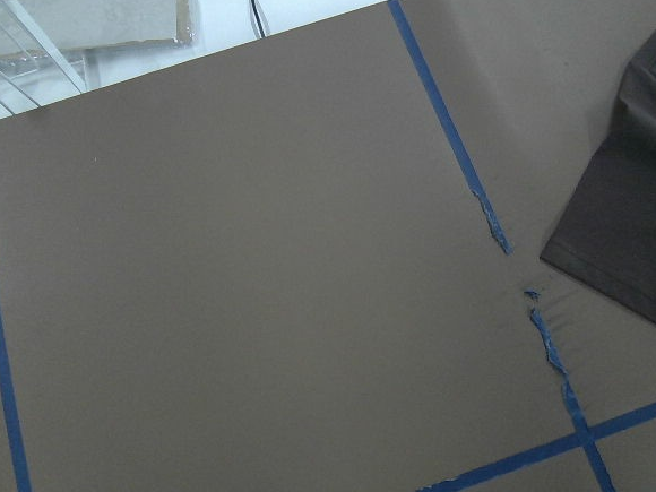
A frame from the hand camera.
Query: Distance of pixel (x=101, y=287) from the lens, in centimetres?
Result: ~42.2cm.
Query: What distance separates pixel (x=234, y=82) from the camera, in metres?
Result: ~0.466m.
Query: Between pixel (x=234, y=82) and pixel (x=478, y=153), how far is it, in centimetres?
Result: ~22.2cm.
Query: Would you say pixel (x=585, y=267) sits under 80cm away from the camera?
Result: Yes.
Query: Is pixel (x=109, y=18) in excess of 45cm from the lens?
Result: Yes.
